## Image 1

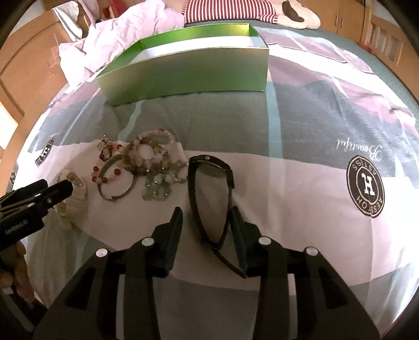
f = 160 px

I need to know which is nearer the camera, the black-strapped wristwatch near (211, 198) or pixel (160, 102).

The black-strapped wristwatch near (211, 198).

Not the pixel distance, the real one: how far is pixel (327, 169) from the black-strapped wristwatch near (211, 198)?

0.131 m.

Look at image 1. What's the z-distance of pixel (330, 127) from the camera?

0.165 m.

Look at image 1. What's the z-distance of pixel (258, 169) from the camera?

0.153 m.

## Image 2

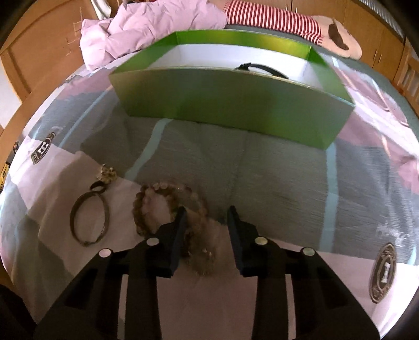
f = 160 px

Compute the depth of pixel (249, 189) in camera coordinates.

0.140 m.

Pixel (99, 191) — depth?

0.147 m.

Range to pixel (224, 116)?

0.163 m.

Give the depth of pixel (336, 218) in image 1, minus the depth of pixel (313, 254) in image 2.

0.056 m.

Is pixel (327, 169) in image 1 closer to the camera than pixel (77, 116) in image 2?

Yes.

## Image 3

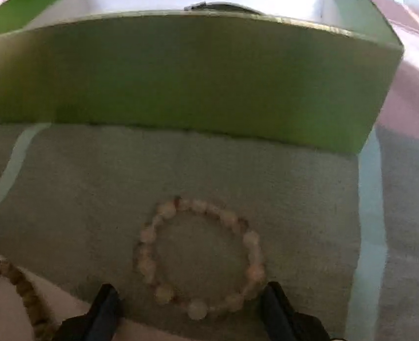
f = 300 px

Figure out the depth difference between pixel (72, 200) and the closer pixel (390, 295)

0.032 m.

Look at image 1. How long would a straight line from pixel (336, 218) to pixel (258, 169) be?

0.099 m.

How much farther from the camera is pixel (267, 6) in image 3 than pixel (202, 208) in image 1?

0.132 m.

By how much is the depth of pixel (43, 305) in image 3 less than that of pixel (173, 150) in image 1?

0.067 m.

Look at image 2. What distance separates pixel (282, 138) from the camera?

0.166 m.

